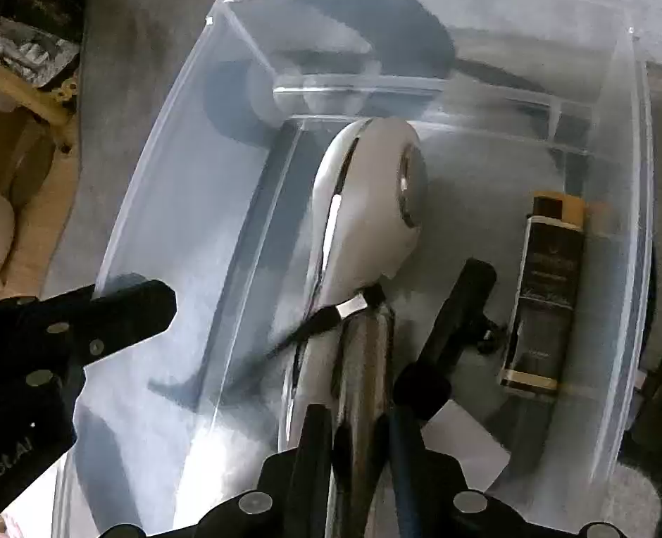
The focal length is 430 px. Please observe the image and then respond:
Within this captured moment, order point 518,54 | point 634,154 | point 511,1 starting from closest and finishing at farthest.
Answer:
1. point 634,154
2. point 511,1
3. point 518,54

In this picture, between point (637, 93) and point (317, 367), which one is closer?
point (637, 93)

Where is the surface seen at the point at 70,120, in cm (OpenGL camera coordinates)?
(-21.4, 12.8, -29.9)

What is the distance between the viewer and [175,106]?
140 mm

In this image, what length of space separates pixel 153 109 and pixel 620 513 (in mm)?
310

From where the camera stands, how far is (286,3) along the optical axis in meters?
0.142

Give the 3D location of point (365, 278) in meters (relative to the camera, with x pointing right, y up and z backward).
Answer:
(0.011, -0.003, -0.140)

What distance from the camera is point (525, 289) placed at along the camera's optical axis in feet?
0.448

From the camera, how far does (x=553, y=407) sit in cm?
12.8

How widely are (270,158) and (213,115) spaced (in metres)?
0.046

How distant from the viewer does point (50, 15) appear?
0.561 ft

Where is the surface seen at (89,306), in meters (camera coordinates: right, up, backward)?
(-0.072, -0.009, -0.115)

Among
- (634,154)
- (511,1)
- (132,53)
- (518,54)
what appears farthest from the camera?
(132,53)

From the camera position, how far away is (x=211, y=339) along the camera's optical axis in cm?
18.4

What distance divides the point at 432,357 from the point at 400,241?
0.040 metres

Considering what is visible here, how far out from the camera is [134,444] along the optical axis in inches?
7.24

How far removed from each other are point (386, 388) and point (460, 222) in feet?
0.254

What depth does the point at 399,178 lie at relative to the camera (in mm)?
139

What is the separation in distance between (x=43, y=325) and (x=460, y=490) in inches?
4.57

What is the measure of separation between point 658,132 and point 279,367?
194 millimetres

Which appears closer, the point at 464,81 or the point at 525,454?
the point at 525,454

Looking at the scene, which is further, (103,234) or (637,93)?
(103,234)

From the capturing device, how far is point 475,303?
139 millimetres
